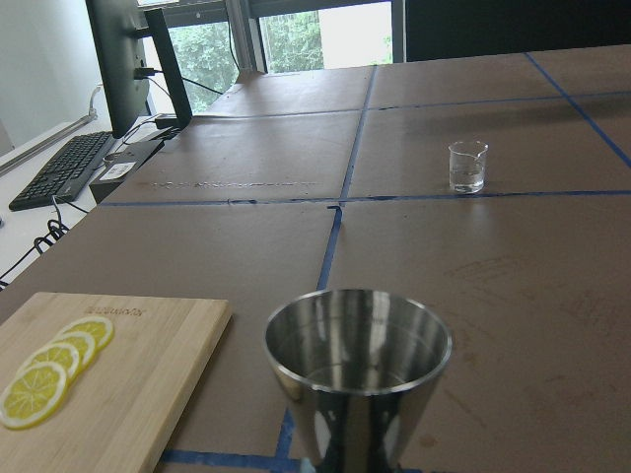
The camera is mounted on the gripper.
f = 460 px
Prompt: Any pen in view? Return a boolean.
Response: false

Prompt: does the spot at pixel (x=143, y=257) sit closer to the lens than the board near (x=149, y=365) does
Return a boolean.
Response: false

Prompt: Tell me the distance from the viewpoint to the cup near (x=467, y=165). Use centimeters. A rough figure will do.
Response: 61 cm

